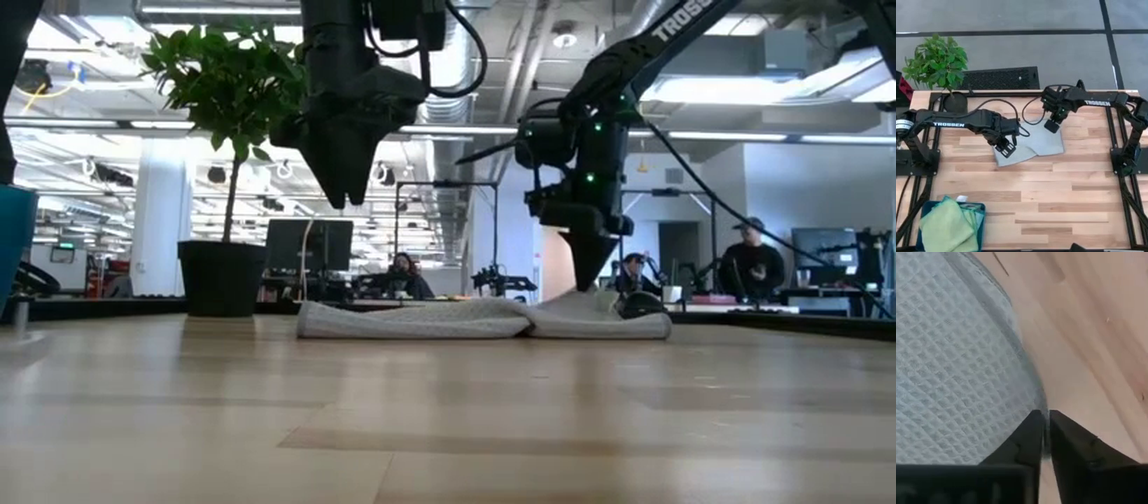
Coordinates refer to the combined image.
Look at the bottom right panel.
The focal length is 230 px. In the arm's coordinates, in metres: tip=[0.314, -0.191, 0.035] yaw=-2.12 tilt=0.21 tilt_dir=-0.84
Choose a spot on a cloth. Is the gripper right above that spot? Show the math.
Cloth: pixel (903, 357)
Where the gripper would land: (1034, 397)
Error right in the image ≈ -0.079 m
Error up in the image ≈ 0.028 m
Image right, in the arm's axes = (cos(yaw), sin(yaw)) = (cos(-2.12), sin(-2.12)) = (-0.522, -0.853)
Image up, in the arm's axes = (-sin(yaw), cos(yaw)) = (0.853, -0.522)
Move = error right * image right + error up * image up = -0.079 * (-0.522, -0.853) + 0.028 * (0.853, -0.522) = (0.065, 0.053) m
New position = tip + move = (0.314, -0.191) + (0.065, 0.053) = (0.379, -0.138) m
Length of the move = sqrt(0.065^2 + 0.053^2) = 0.084 m
Lined up (within 0.02 m)? 0.084 >= 0.02, so no
